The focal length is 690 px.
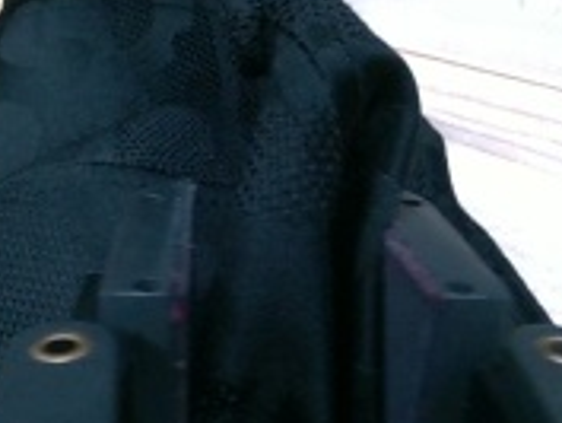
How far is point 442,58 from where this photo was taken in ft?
0.684

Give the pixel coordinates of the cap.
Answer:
(150, 27)

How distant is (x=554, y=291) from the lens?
0.173m

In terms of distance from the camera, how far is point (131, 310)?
0.077 m

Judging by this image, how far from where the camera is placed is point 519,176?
19.0 centimetres

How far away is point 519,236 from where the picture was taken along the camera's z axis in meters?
0.181

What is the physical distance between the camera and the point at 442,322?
79 millimetres
